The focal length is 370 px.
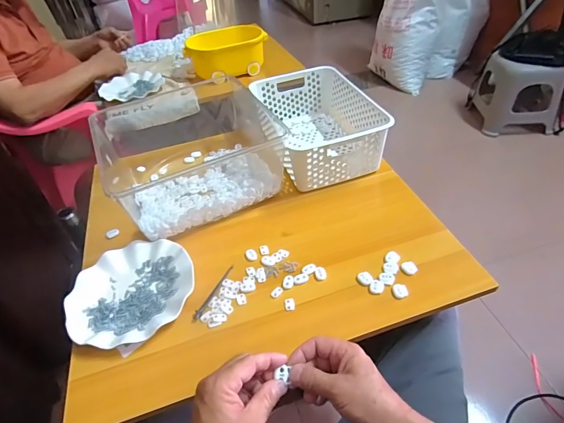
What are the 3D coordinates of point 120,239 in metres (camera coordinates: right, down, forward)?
(-0.292, 0.051, 0.669)

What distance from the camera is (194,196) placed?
721mm

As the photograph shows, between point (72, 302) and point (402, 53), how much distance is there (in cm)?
189.6

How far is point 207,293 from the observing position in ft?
1.812

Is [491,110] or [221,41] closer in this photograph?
[221,41]

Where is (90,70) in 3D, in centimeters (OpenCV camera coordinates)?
(-57.5, -42.4, 111.3)

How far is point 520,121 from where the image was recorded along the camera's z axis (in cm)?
163.5

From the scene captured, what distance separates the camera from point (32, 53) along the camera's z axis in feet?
3.536

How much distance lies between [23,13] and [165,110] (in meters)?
0.551

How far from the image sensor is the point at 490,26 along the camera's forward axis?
201.9 cm

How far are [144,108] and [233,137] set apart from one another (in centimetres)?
32.8

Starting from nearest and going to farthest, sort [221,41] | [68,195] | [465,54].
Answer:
1. [221,41]
2. [68,195]
3. [465,54]

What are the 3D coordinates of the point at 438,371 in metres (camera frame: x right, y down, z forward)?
(0.223, 0.227, 0.516)

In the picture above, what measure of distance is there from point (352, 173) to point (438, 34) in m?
1.642

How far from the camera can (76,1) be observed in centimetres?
232.4

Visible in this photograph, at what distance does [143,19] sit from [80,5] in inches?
19.26

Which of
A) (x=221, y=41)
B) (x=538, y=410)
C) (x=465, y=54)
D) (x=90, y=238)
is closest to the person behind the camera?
(x=90, y=238)

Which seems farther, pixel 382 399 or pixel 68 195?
pixel 68 195

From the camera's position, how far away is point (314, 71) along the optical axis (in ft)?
2.808

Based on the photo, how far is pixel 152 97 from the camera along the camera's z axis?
105.0 centimetres

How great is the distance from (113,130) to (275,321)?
2.447 feet

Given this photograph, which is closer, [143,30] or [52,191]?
[52,191]

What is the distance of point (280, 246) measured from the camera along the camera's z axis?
0.621 metres
